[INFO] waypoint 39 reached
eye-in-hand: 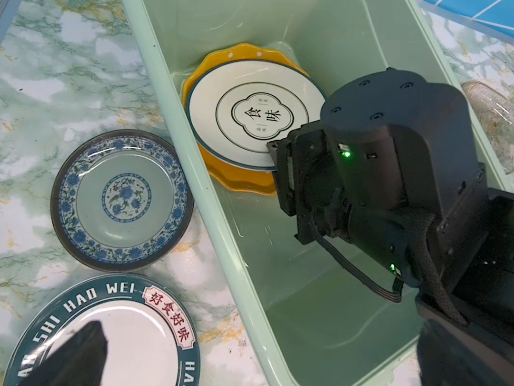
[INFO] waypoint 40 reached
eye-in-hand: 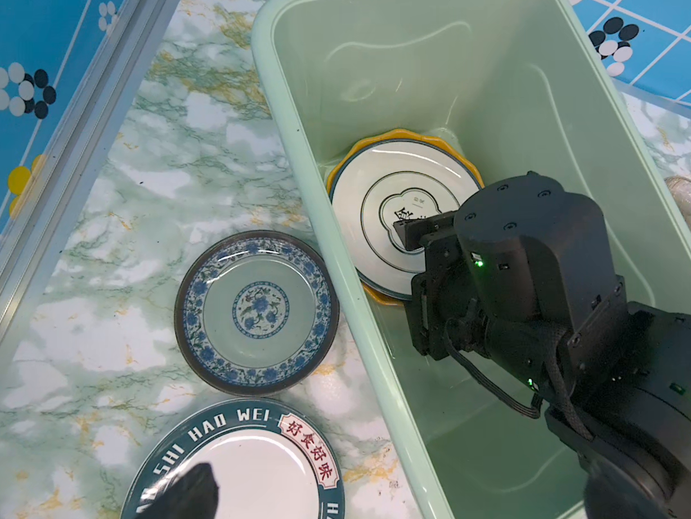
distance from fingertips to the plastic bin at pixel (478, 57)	377 mm.
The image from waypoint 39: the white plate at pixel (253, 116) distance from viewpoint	424 mm.
